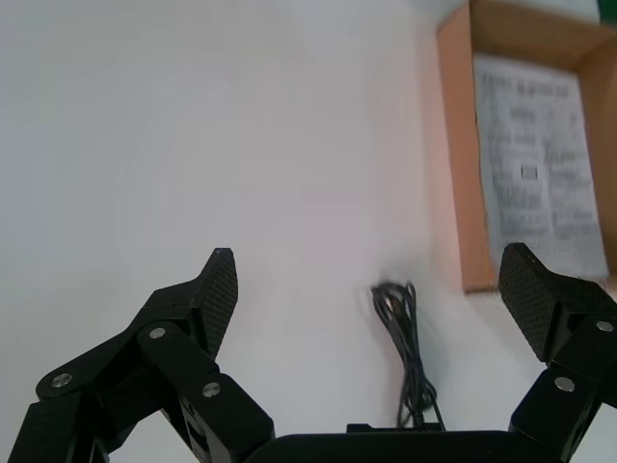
The vector from the surface at <124, 263> to the surface at <398, 438> has a length of 24.1cm.
Weighing the surface at <398, 438> against the surface at <333, 371> for camera distance, the nearer is the surface at <398, 438>.
The distance from the camera to the surface at <424, 288> comes out to 33.0cm.
Relative to the camera, the surface at <134, 65> sits at a depth of 29.3cm.
